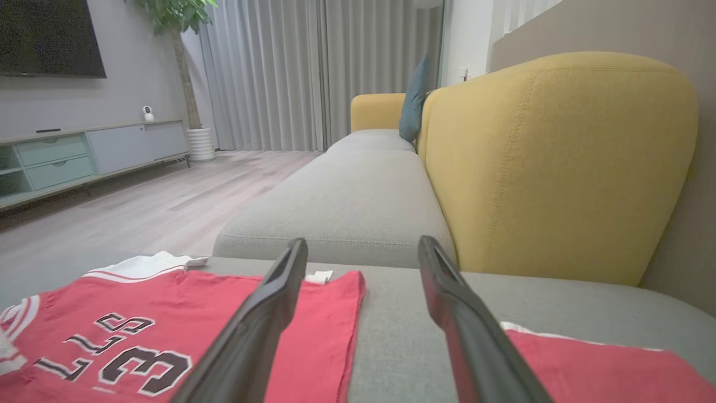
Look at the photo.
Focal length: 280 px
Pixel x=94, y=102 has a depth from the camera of 223 centimeters.
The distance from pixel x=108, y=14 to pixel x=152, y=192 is 171 centimeters.
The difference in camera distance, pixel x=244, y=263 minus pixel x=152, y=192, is -165 centimeters.
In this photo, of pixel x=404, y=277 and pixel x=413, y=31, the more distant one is pixel x=413, y=31.
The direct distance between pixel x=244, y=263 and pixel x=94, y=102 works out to 293 centimeters.
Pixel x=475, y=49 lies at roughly 174 centimeters from the camera.
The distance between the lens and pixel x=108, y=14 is 226 centimeters.
